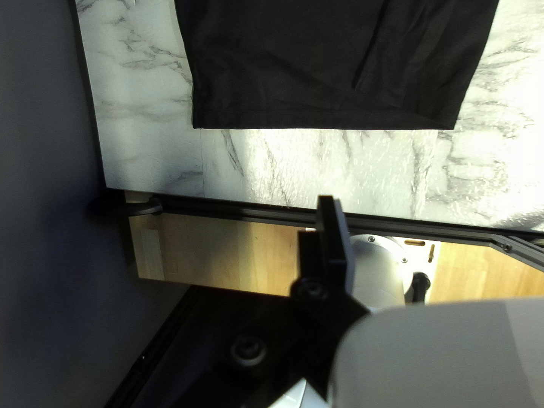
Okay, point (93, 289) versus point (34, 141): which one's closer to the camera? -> point (34, 141)
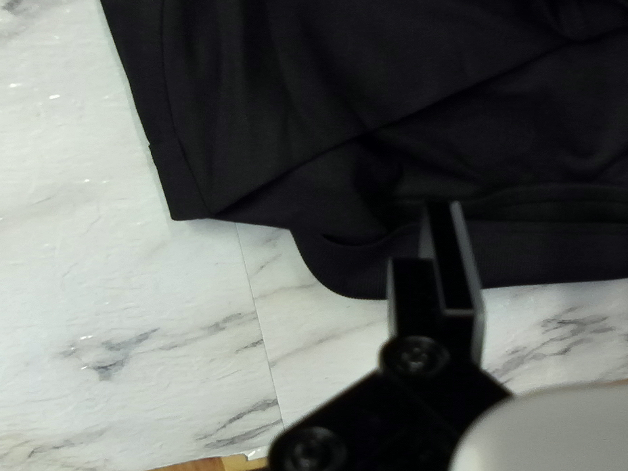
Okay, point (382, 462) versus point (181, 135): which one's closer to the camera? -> point (382, 462)
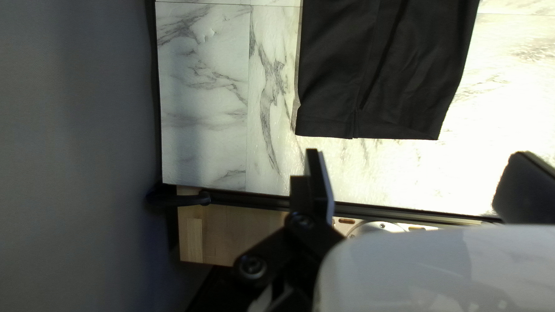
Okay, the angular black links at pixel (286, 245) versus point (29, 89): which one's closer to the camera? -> angular black links at pixel (286, 245)
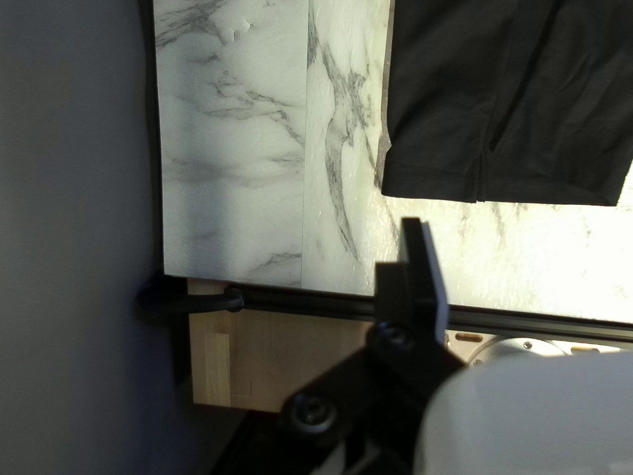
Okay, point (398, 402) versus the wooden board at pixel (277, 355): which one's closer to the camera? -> point (398, 402)
